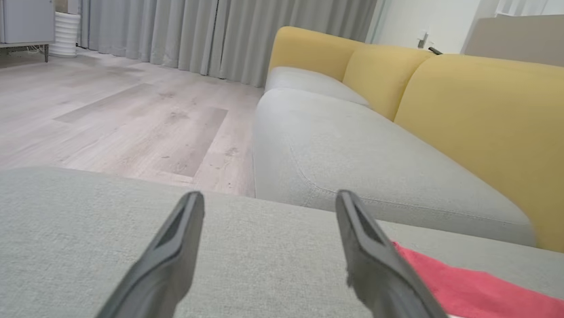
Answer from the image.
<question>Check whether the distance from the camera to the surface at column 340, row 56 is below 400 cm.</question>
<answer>yes</answer>
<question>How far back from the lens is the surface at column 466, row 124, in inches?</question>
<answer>Approximately 44.7 in.</answer>
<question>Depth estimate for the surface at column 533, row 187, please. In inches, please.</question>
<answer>32.0 in.</answer>
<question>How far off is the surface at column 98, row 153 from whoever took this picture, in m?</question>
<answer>Roughly 1.261 m.</answer>
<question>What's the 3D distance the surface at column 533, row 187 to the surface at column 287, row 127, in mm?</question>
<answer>Somewhere around 637 mm.</answer>
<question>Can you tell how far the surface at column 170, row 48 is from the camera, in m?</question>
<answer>That's 3.513 m.</answer>
